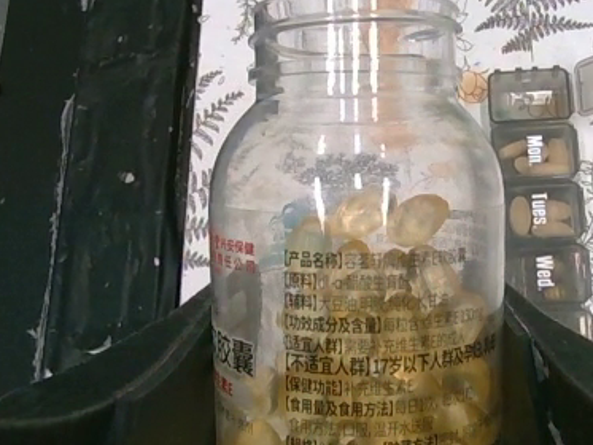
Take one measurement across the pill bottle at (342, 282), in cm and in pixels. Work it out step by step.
Actual size ≈ 4.9 cm
Edge pixels: (212, 282), (503, 282)
Apparent size = 503 − 212 = 291 px
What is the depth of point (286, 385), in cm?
9.2
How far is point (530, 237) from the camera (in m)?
0.282
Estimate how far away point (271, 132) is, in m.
0.098
